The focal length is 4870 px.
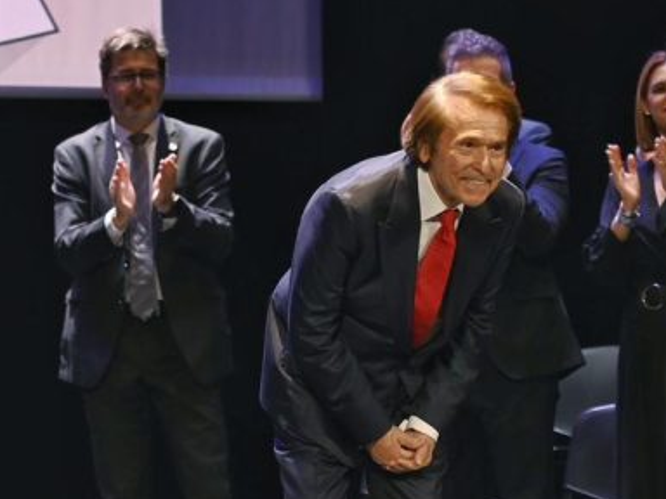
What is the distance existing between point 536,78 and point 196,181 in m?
3.68

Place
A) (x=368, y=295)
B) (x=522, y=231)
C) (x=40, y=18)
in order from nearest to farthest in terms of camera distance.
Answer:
(x=368, y=295), (x=522, y=231), (x=40, y=18)

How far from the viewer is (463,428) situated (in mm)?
11360

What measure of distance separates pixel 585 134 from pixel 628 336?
13.6ft

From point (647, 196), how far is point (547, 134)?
725 millimetres

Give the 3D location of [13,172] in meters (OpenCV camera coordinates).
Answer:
(-0.95, -0.23, 14.51)

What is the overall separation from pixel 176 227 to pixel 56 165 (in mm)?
505

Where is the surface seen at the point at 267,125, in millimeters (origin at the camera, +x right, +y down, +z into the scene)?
(-199, -379, 14931)

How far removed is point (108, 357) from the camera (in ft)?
37.8

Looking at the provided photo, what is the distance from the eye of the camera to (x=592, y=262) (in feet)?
36.3

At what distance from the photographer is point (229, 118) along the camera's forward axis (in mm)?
14836

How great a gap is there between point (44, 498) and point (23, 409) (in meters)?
0.27

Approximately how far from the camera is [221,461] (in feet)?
38.6

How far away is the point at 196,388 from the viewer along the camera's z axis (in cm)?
1168

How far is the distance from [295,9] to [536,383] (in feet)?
10.5

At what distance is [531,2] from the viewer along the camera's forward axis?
1513cm

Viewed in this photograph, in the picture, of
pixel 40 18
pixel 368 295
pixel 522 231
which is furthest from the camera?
pixel 40 18

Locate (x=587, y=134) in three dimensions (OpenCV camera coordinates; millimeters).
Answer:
(793, -360, 15191)

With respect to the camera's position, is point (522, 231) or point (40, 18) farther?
point (40, 18)

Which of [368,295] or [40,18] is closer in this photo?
[368,295]

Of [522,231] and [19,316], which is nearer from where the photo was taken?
[522,231]

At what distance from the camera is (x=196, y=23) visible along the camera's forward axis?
14.1m

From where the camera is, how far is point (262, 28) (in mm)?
14209
